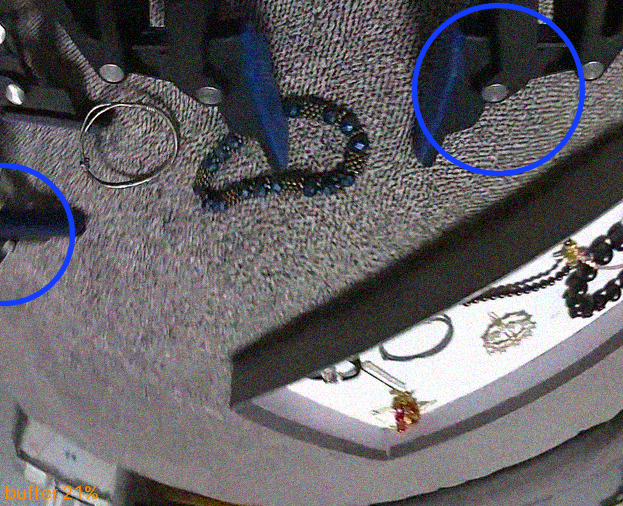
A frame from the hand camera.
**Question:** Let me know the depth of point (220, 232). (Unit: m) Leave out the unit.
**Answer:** 0.148

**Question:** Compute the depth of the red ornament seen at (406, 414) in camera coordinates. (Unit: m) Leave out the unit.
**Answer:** 0.252

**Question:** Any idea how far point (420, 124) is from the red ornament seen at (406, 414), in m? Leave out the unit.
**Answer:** 0.235

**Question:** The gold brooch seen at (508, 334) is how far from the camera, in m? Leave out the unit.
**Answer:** 0.206

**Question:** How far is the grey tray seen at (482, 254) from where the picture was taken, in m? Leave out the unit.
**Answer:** 0.128

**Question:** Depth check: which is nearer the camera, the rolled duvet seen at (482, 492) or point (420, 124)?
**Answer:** point (420, 124)

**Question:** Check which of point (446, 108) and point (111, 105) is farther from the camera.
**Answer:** point (111, 105)

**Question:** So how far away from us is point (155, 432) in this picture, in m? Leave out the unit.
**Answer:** 0.312

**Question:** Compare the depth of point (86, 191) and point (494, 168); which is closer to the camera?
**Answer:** point (494, 168)

